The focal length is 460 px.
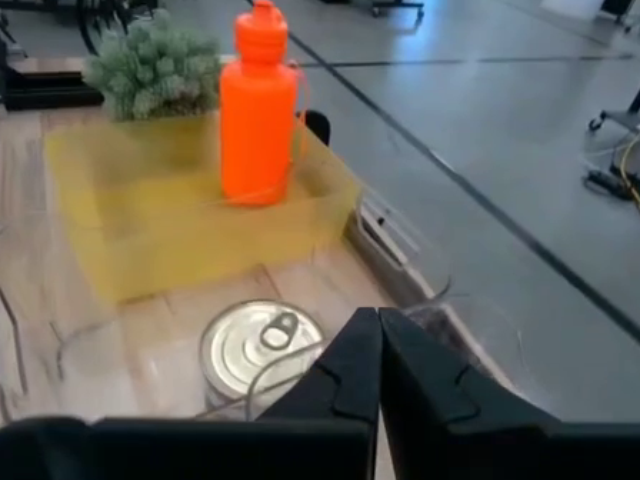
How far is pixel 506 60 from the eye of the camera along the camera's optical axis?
4.041 metres

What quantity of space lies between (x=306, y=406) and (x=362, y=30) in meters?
4.507

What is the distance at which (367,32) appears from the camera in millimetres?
4118

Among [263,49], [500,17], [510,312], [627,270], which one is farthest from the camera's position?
[500,17]

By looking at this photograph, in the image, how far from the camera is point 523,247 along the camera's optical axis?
6.488ft

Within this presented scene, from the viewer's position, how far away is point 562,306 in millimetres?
1715

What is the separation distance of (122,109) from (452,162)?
2232 millimetres

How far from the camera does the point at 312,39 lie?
3.826 metres

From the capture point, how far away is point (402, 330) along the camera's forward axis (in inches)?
3.53

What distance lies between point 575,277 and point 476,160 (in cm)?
92.7

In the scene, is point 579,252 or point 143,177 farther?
point 579,252

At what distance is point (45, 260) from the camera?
1.343 ft

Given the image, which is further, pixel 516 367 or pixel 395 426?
pixel 516 367

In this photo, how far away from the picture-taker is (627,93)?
12.275 ft

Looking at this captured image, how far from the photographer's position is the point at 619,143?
9.648 ft

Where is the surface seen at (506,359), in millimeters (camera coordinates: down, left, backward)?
(92, -144, -352)

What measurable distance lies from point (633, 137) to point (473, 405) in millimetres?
3458

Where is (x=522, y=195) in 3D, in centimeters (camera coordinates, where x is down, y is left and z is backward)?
(-22.7, -102.6, -232.1)

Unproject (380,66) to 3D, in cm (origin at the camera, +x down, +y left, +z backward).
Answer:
(-131.0, -46.2, -351.1)

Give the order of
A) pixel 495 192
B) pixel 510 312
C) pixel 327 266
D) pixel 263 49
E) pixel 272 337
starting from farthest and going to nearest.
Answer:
pixel 495 192 > pixel 510 312 > pixel 327 266 > pixel 263 49 > pixel 272 337

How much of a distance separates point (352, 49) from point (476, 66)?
1031 millimetres

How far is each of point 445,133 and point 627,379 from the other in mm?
1697
